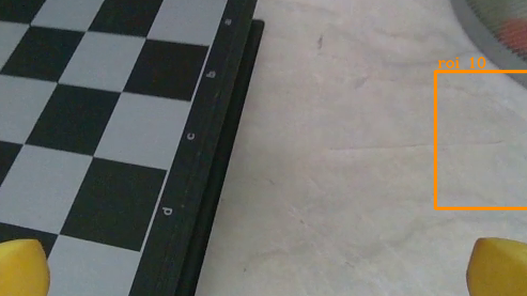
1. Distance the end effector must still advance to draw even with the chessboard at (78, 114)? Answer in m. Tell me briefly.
Still 0.132 meters.
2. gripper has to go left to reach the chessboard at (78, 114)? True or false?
True.
